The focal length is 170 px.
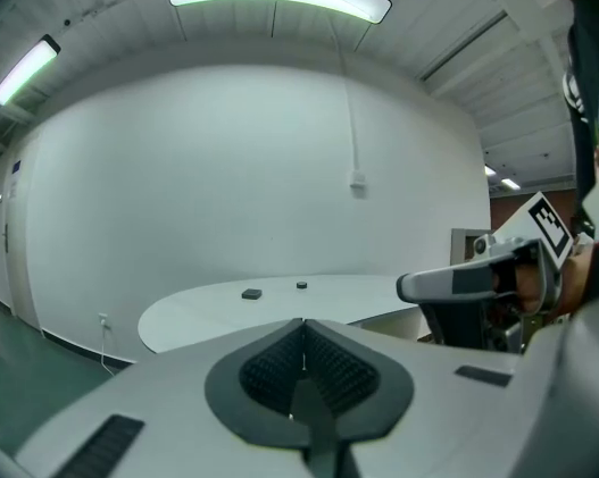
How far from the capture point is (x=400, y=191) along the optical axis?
110.8cm

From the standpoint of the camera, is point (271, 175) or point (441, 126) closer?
point (271, 175)

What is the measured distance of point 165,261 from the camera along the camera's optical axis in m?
0.85

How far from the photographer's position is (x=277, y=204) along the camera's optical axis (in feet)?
3.13

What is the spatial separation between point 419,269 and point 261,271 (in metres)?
1.18

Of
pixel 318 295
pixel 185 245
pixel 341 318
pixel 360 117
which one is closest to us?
pixel 341 318

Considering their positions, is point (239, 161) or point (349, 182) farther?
point (349, 182)

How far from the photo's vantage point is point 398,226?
1116 mm

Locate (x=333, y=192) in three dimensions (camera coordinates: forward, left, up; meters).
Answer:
(1.011, -0.207, 0.284)

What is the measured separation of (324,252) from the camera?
101.9 centimetres

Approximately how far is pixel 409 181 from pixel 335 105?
77.3 cm

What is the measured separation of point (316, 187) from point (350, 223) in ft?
1.00

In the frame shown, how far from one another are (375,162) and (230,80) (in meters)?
1.14

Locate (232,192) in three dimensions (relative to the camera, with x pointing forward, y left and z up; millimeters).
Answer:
(902, 374, 259)

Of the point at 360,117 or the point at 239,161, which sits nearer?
the point at 239,161

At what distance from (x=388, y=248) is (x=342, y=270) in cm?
37.3

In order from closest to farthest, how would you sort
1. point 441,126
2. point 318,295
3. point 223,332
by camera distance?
point 223,332 < point 318,295 < point 441,126

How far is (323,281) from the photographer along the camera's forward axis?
0.90 m

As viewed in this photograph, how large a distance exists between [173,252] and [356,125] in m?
1.42

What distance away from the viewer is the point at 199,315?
493 millimetres

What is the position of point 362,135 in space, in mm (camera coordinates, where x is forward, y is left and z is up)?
(1031, -429, 712)

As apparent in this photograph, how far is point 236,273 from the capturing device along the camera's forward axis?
3.051 feet

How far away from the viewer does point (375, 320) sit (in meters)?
0.49
